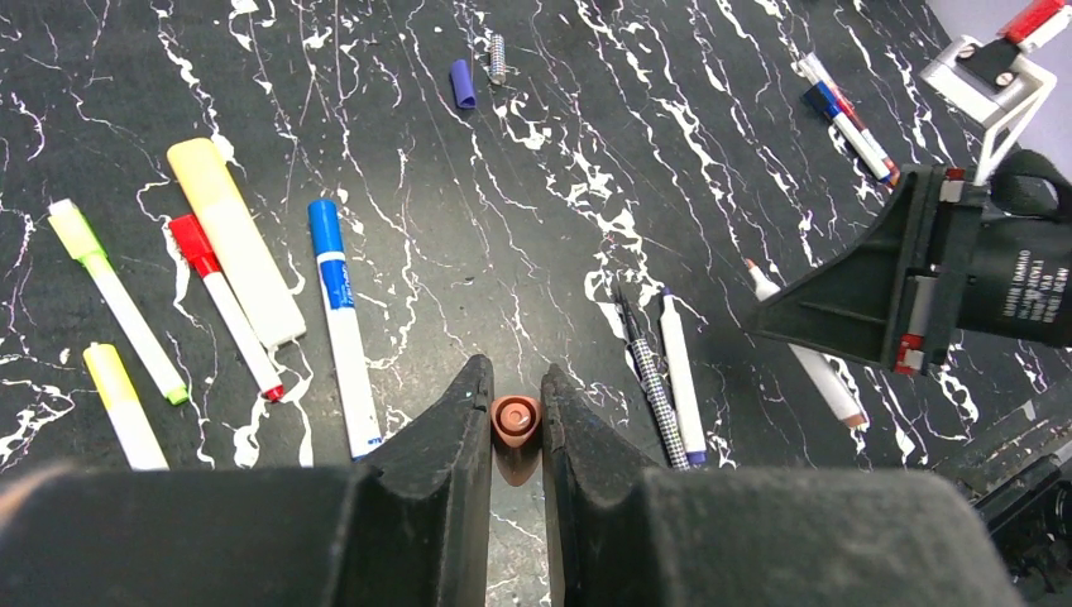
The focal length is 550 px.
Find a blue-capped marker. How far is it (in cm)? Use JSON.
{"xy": [821, 95], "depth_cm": 46.6}
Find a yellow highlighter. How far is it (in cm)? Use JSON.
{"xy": [113, 385], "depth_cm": 24.6}
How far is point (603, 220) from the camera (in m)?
0.369
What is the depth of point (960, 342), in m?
0.439
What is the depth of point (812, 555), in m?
0.031
